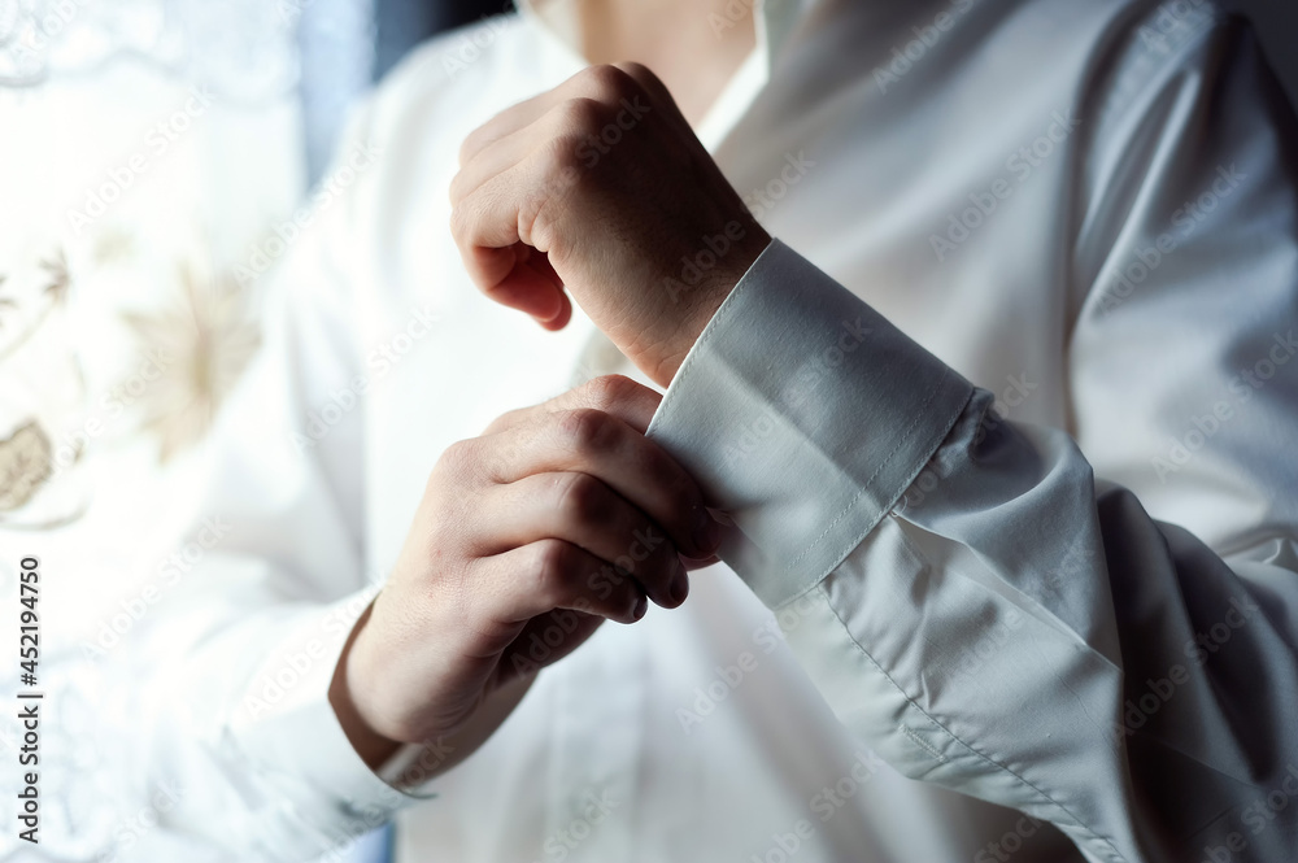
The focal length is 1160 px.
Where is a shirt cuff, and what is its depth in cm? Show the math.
Pixel: (802, 419)
Edges: (782, 604), (818, 271)
Size in the image = sqrt((818 - 782)^2 + (604 - 271)^2) = 335 px
True size: about 10.5 cm
Distance from the camera = focal length * true size / size in the image = 1160 * 10.5 / 335 = 36.4 cm
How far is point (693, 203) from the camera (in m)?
0.370
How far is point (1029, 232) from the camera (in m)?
0.489
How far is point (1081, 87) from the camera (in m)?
0.491
